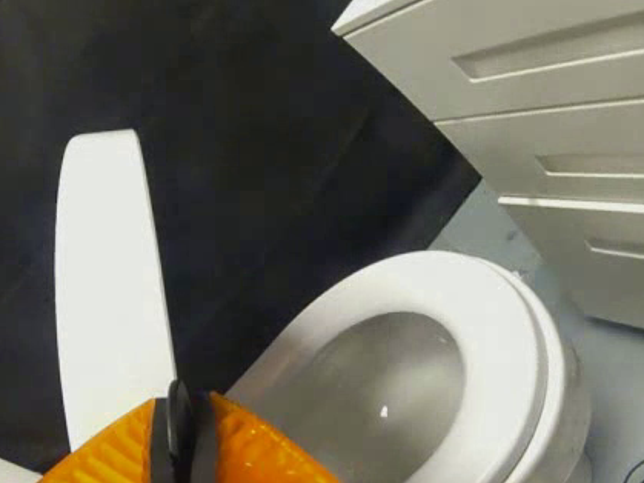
The estimated depth of the spot at (397, 43) from the camera is 38 cm.
The segment joining the spot at (262, 251) and the spot at (237, 180) has a length of 18 cm.
Out of the spot at (325, 68) and the spot at (254, 463), the one further from the camera is the spot at (325, 68).
